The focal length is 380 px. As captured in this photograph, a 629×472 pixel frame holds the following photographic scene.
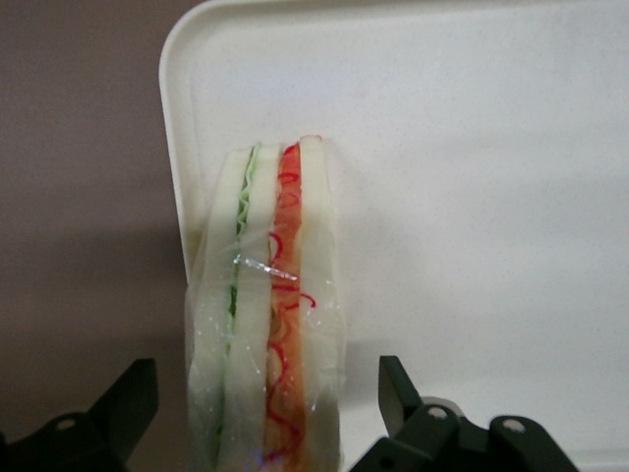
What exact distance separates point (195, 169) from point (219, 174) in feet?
0.04

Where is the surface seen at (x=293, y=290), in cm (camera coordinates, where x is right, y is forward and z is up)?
(-0.9, 14.2, -1.8)

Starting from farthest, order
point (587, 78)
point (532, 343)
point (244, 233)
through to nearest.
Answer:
point (532, 343)
point (587, 78)
point (244, 233)

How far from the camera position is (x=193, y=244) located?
7.77 inches

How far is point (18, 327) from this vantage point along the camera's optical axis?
0.704 feet

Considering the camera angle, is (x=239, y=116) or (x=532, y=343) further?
(x=532, y=343)

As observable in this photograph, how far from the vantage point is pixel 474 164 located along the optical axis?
0.19m

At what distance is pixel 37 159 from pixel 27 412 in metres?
0.15

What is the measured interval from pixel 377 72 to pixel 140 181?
0.435 feet

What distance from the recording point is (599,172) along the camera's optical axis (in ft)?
0.63

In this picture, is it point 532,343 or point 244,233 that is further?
point 532,343

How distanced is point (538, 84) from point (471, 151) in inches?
1.73

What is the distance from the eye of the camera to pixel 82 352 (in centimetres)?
21.7

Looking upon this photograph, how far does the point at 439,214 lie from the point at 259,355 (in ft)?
0.39

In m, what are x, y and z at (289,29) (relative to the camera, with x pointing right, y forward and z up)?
(-0.013, 0.181, 0.101)

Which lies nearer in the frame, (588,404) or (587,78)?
(587,78)

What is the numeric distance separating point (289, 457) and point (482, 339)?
0.441 feet

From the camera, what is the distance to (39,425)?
22.6 centimetres

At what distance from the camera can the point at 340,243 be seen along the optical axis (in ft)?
0.66

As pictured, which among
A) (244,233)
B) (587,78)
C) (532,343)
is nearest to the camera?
(244,233)

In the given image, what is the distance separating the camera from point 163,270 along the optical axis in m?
0.21

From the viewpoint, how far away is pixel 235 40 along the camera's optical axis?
0.597ft

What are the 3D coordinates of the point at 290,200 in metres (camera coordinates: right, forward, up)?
(-0.012, 0.168, 0.018)
